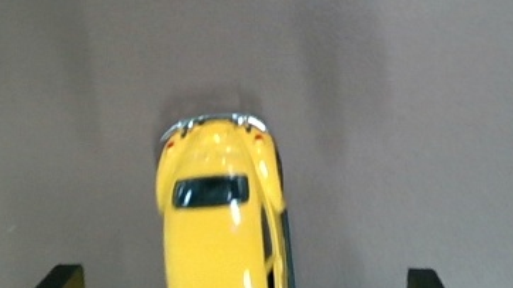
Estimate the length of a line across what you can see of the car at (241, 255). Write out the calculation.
Physical size ≈ 4.4 cm
Endpoints: (165, 265), (290, 250)
Size in pixels = √((290 - 165)² + (265 - 250)²) = 126 px
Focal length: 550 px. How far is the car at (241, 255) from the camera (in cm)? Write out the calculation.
Depth = focal length · physical size / size in pixels = 550 · 4.4 / 126 = 19.2 cm
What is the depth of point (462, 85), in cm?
20.9
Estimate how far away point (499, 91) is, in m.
0.209
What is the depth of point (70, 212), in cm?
22.1
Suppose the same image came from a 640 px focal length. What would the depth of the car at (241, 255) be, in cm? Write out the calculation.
Depth = focal length · physical size / size in pixels = 640 · 4.4 / 126 = 22.3 cm
